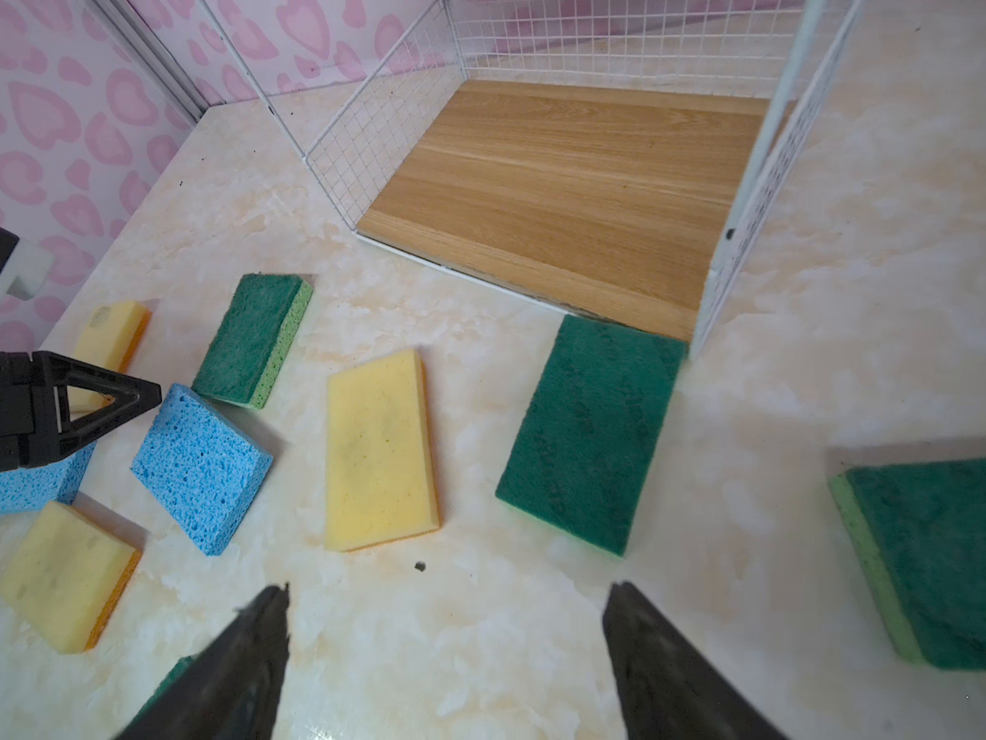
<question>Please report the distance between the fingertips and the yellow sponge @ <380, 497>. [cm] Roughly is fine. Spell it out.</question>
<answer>sixteen centimetres</answer>
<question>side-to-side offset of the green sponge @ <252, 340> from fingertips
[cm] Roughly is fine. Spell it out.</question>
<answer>left sixteen centimetres</answer>
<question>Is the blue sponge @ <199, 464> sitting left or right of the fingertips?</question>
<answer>left</answer>
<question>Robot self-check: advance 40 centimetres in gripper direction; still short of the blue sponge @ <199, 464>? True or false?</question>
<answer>false</answer>
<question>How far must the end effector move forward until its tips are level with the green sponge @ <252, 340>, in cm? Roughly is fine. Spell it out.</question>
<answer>twenty-seven centimetres</answer>
